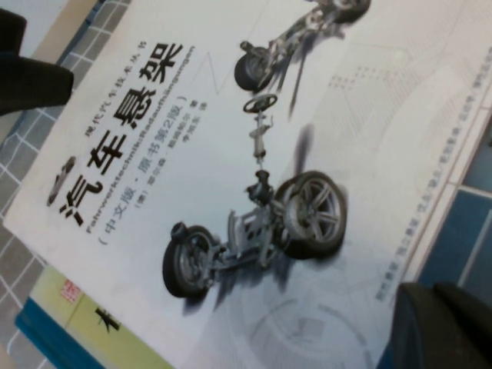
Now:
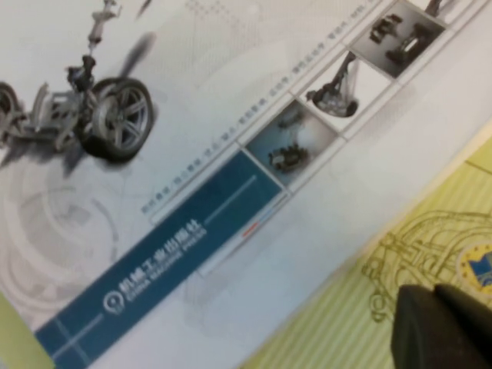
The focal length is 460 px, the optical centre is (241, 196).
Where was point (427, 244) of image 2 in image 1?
out of view
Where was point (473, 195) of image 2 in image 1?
out of view
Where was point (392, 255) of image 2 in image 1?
out of view
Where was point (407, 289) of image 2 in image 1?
on the gripper
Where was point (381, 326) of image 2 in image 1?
out of view
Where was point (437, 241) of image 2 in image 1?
out of view
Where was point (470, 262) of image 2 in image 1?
out of view
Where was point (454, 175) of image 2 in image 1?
out of view
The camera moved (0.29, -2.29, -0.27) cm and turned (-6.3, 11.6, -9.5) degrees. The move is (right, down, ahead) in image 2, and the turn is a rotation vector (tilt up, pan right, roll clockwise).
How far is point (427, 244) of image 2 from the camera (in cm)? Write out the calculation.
In image 1: out of view, so can't triangulate
Depth by eye ≈ 15.3 cm
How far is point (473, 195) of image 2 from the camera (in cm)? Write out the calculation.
In image 1: out of view, so can't triangulate
Depth by eye ≈ 15.5 cm
